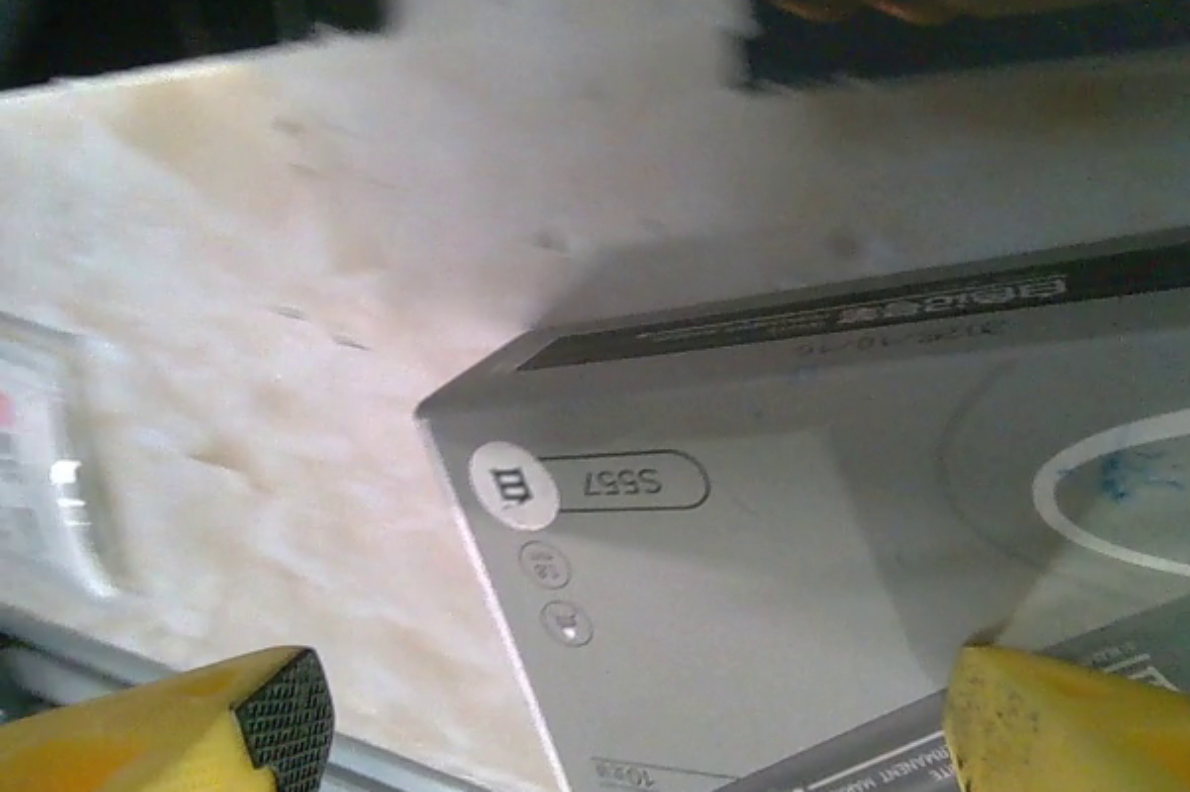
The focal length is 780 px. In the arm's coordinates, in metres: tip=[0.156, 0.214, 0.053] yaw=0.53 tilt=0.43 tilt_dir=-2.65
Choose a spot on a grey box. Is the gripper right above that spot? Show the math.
Grey box: at (745, 515)
Going straight down, the gripper lands at: (672, 628)
Offset right in the picture: about 0.008 m
Offset up in the picture: about 0.020 m
Picture right, in the arm's axes = (cos(yaw), sin(yaw)) = (cos(0.53), sin(0.53)) = (0.863, 0.506)
Picture up, in the arm's axes = (-sin(yaw), cos(yaw)) = (-0.506, 0.863)
Move = offset right * picture right + offset up * picture up = 0.008 * (0.863, 0.506) + 0.020 * (-0.506, 0.863) = (-0.003, 0.021) m
Target = tip + move = (0.156, 0.214) + (-0.003, 0.021) = (0.153, 0.235) m
Distance to move = sqrt((-0.003)^2 + 0.021^2) = 0.021 m
Lined up (within 0.02 m)? 0.021 >= 0.02, so no
